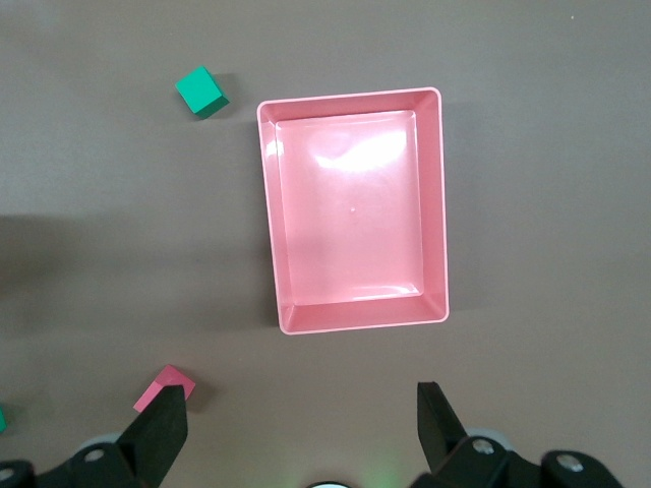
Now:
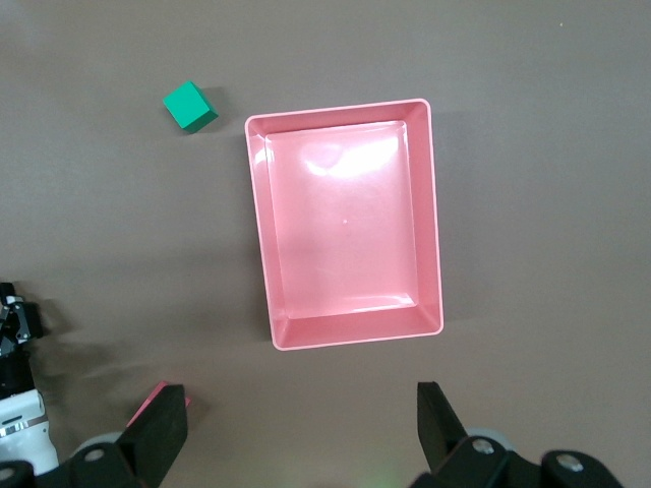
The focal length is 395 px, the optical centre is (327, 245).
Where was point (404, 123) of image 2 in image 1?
[413, 113]
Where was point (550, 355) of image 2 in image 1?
[553, 347]
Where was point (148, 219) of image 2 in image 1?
[157, 203]
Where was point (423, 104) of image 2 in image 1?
[434, 92]
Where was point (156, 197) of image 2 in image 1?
[166, 182]
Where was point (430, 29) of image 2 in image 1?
[442, 20]
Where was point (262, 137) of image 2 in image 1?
[273, 124]
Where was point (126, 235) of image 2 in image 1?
[136, 219]
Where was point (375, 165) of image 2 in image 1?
[384, 154]
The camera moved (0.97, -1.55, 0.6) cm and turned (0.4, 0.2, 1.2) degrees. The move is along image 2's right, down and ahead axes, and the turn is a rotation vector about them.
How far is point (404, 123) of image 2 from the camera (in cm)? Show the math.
In image 1: (413, 113)
Lens distortion: small
Corrected for the turn = (413, 113) rotated by (-0.4, -0.2, -1.2) degrees = (409, 114)
Shift in y = 114 - 123 = -9 px, too small to triangulate
Estimated depth: about 60.0 cm
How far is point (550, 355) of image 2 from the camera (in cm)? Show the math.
In image 1: (553, 347)
Lens distortion: small
Corrected for the turn = (553, 347) rotated by (-0.4, -0.2, -1.2) degrees = (554, 345)
Shift in y = 345 - 355 = -10 px
Pixels from centre = 345 - 245 = 100 px
Depth = (focal length * move down - pixels from centre * move ahead) / shift = (395 * (-1.55) - 100 * 0.6) / (-10) = (-612.25 - 60) / (-10) = -672.25 / (-10) = 67.2 cm
